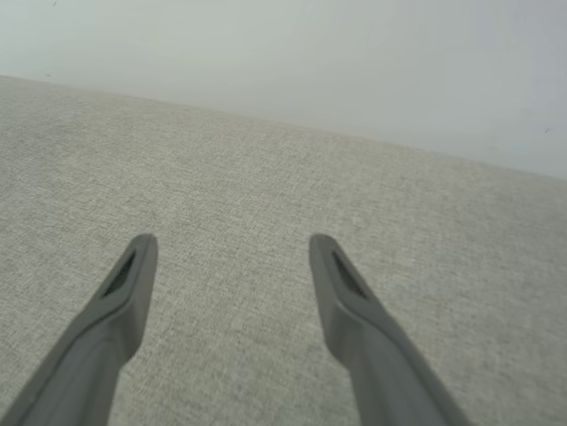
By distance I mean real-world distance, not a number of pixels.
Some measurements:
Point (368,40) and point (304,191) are 0.253 m apart.
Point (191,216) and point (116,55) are 0.424 m apart.
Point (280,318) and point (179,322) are 0.040 m apart.
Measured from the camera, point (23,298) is 0.150 m away.
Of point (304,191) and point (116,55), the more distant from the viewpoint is point (116,55).
